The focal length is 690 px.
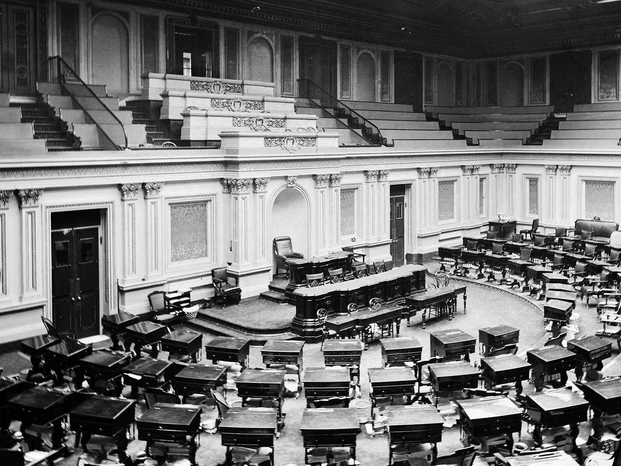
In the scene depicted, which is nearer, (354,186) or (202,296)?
(202,296)

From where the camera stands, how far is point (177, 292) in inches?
711

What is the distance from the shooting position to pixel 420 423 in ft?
30.3

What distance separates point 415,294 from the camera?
1791 cm

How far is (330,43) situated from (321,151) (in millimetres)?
7648

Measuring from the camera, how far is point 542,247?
2313 centimetres

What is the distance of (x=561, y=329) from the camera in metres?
15.6

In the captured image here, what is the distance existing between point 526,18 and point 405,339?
69.6 feet

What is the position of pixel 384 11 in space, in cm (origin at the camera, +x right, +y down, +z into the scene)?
(288, -862, 2680)

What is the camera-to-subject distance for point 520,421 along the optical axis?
935cm

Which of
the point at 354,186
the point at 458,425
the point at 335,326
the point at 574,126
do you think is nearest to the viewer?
the point at 458,425

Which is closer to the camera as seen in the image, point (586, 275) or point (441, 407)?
point (441, 407)

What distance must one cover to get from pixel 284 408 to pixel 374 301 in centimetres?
543

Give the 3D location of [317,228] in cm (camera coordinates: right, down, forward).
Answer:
(22, -13, 2153)

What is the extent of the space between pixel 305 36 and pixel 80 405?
62.5 feet

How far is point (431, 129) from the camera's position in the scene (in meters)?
28.8

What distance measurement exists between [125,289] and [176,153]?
12.0 feet

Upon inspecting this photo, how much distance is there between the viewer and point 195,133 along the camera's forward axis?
64.7 feet

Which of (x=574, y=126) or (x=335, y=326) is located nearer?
(x=335, y=326)

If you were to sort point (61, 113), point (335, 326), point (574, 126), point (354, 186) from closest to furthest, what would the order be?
point (335, 326), point (61, 113), point (354, 186), point (574, 126)

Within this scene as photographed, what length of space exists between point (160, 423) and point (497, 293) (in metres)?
13.1

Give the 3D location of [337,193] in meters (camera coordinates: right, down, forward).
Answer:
(0.86, -1.26, 22.06)

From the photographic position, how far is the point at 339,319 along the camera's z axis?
15.7 metres
